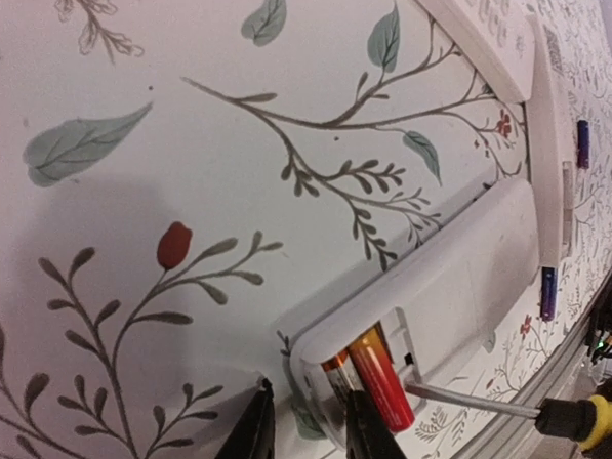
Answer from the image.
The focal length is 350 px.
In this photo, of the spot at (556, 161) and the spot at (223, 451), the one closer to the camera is the spot at (223, 451).
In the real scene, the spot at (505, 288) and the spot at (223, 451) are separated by 12.6 centimetres, point to point.
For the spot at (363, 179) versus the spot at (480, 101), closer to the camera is the spot at (363, 179).
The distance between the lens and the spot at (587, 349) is 32.9 centimetres.
